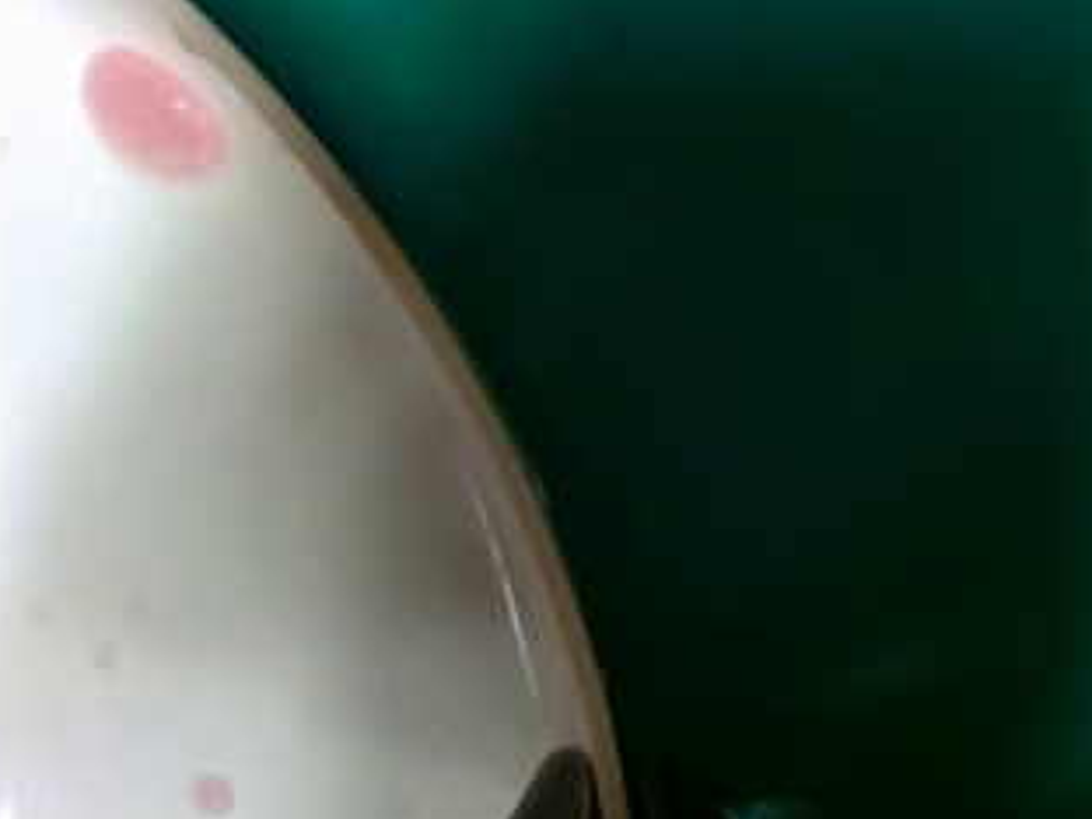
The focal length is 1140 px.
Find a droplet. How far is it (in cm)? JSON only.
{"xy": [155, 120], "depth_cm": 10.2}
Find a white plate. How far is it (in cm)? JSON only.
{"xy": [47, 631], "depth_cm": 12.2}
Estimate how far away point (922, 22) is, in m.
0.083
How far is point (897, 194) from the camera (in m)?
0.087
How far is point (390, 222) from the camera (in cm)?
9.8
